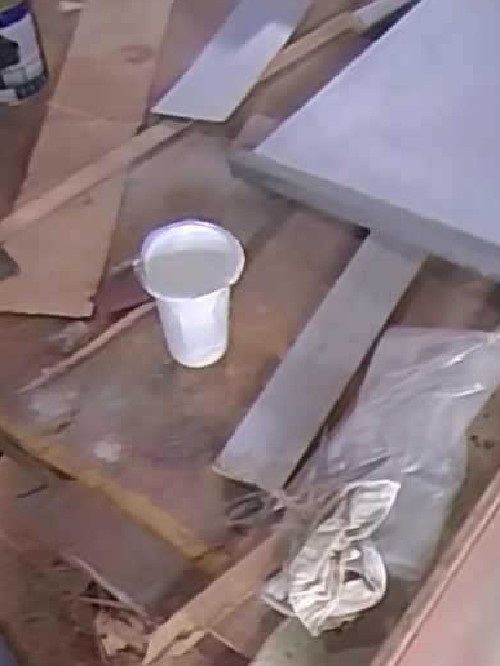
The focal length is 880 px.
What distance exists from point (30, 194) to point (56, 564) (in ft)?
2.478

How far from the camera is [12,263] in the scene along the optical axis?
939mm

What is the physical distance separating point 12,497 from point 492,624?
1056mm

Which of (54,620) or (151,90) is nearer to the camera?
(151,90)

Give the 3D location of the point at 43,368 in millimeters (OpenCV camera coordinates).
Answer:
(-206, 36, 873)

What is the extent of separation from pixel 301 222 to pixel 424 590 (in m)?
0.461

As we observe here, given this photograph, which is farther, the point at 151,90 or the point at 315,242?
the point at 151,90

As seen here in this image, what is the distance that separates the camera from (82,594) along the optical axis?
147.4cm

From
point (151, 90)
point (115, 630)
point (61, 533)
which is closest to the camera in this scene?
point (61, 533)

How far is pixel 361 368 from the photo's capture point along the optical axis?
85.8 cm

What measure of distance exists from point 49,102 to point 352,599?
67.9cm

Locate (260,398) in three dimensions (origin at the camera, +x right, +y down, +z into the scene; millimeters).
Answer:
(10, 64, 845)

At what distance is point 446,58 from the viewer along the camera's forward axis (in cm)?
111.0

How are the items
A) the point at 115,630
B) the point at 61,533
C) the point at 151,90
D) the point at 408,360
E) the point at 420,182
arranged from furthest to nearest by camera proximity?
the point at 115,630 > the point at 151,90 > the point at 420,182 > the point at 408,360 > the point at 61,533

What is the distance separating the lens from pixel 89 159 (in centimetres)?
105.3

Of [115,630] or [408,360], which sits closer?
[408,360]

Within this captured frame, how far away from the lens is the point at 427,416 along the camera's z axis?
2.605 ft

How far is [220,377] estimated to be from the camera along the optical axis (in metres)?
0.873

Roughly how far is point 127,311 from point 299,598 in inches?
14.19

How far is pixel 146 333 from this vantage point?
896 mm

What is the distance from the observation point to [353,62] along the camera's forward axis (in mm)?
1116

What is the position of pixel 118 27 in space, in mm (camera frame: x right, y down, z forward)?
(-173, -397, 1196)

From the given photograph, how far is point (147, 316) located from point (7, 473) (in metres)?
0.790
